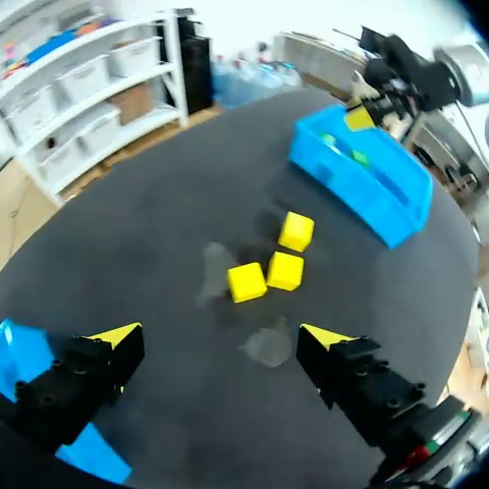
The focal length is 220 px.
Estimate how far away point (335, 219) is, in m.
0.271
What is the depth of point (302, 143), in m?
0.269
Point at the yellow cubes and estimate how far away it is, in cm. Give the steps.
Pixel: (248, 282)
Opposite edges: (241, 265), (251, 299)
Apparent size = √((251 - 241)² + (299 - 265)²) = 35 px
True size ≈ 3.5 cm
Distance = focal length × true size / apparent size = 220 × 3.5 / 35 = 22.0 cm
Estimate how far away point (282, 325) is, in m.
0.216
